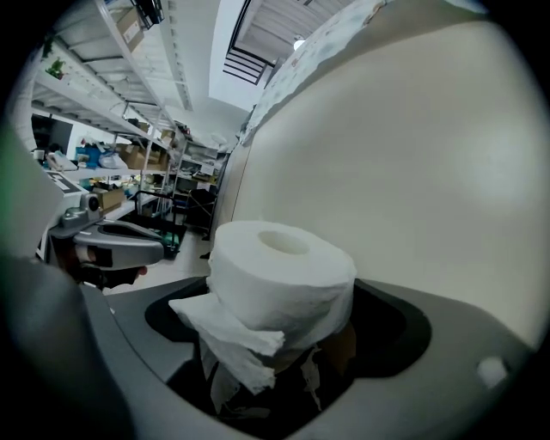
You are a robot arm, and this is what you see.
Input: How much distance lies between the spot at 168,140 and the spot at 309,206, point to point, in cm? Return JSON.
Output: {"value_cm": 289.2}
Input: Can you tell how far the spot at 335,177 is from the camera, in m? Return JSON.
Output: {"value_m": 0.127}
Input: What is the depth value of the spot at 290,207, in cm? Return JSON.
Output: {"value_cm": 19.0}
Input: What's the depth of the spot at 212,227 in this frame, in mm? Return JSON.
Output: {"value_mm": 2042}
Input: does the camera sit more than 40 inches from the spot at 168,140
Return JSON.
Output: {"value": true}
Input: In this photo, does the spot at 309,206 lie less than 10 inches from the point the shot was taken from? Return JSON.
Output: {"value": true}
